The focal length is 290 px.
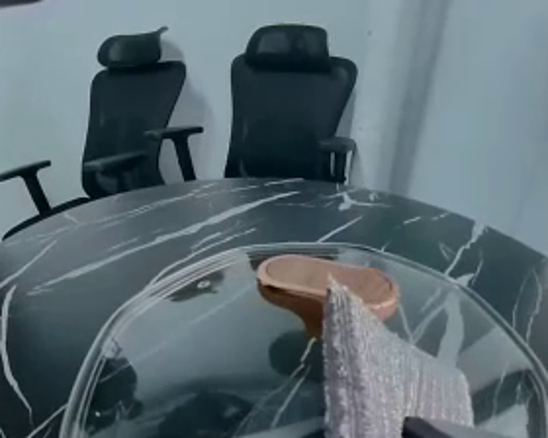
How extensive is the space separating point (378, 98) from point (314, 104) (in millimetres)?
396

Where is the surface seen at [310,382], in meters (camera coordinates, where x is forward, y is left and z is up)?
(0.165, -0.017, -0.100)

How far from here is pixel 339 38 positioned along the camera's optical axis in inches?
45.70

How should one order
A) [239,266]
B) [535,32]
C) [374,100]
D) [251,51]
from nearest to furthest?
1. [239,266]
2. [535,32]
3. [374,100]
4. [251,51]

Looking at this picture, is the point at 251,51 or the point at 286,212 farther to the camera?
the point at 251,51

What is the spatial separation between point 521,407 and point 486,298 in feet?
0.426

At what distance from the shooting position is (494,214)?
462 millimetres

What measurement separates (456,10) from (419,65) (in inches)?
9.49

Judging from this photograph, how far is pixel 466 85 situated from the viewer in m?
0.625

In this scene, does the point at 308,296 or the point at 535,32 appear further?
the point at 535,32

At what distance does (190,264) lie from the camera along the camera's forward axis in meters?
0.303

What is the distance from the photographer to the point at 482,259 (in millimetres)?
297

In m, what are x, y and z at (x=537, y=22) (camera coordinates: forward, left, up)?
(0.350, -0.423, 0.390)

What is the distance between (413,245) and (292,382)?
24.5 centimetres

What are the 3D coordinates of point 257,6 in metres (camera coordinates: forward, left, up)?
(1.189, 0.123, 0.890)

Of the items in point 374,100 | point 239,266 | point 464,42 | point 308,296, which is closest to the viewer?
point 308,296

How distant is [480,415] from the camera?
0.387 feet

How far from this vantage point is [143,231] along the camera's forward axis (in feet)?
1.248

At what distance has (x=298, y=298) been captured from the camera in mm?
141

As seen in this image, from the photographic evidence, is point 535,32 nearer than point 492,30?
Yes

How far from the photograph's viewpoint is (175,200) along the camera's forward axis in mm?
480

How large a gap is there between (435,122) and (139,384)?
3.225 feet

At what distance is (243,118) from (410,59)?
70.2cm
